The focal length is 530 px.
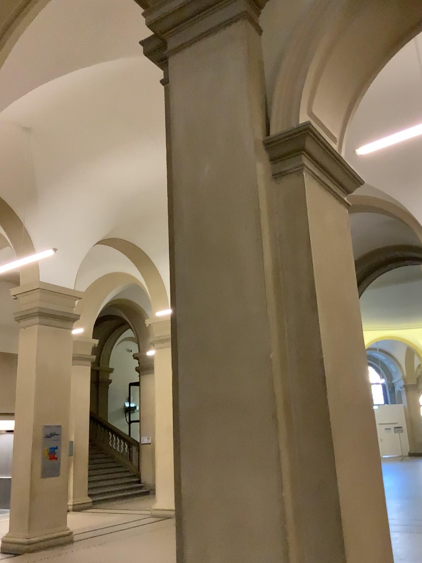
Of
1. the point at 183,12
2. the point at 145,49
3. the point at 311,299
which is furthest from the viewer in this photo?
the point at 145,49

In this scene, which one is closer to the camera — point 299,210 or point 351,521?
point 351,521

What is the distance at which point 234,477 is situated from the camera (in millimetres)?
2352

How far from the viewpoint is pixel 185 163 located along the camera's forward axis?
9.64ft

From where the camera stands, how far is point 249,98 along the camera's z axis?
2837 millimetres

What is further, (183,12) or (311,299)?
(183,12)

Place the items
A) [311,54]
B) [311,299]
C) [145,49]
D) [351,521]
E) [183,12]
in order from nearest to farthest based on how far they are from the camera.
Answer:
[351,521], [311,299], [311,54], [183,12], [145,49]

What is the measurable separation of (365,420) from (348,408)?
19 centimetres

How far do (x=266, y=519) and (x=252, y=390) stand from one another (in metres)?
0.54

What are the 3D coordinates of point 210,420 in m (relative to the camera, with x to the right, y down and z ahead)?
(0.00, 0.66, 2.49)

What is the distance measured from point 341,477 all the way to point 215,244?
1254 millimetres

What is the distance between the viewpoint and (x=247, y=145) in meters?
2.74

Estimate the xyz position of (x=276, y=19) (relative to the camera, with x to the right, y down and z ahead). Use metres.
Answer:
(0.38, -1.50, 3.01)

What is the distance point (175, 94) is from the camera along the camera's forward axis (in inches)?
123

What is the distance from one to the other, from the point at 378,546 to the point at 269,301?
4.36ft

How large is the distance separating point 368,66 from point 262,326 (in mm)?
1850

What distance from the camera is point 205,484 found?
243 cm

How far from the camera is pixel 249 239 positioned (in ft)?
8.46

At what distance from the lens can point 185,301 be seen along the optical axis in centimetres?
273

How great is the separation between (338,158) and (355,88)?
47cm

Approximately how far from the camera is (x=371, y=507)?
8.34ft

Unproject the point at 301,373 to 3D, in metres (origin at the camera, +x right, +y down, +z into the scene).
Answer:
(0.43, 0.43, 2.47)
